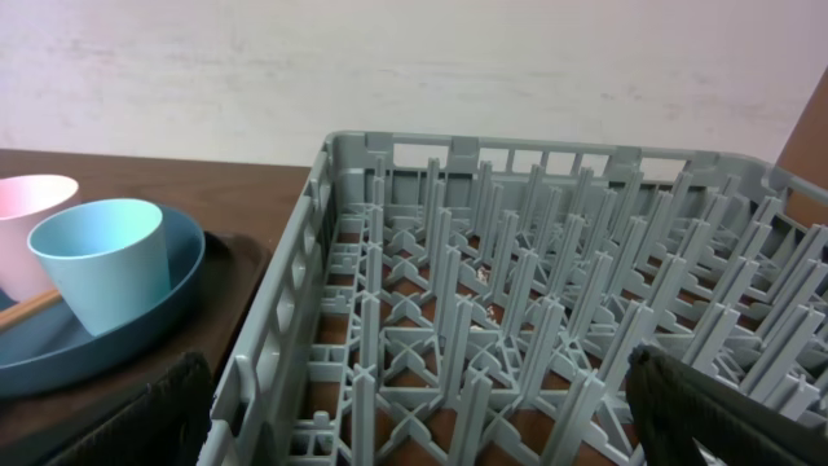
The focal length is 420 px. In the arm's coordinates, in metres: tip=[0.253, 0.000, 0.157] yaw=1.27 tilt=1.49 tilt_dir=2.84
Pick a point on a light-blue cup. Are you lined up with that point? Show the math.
Light-blue cup: pixel (79, 258)
Where the gripper would land if it went straight down: below the image
Error right in the image: about -0.200 m
Error up in the image: about 0.146 m
Image right, in the arm's axes = (cos(yaw), sin(yaw)) = (cos(1.27), sin(1.27)) = (0.296, 0.955)
Image up, in the arm's axes = (-sin(yaw), cos(yaw)) = (-0.955, 0.296)
Move = error right * image right + error up * image up = -0.200 * (0.296, 0.955) + 0.146 * (-0.955, 0.296) = (-0.199, -0.148) m
Goal = tip + move = (0.253, 0.000) + (-0.199, -0.148) = (0.054, -0.148) m
Length of the move = sqrt((-0.199)^2 + (-0.148)^2) = 0.248 m
Lined up (within 0.02 m)? 0.248 >= 0.02, so no
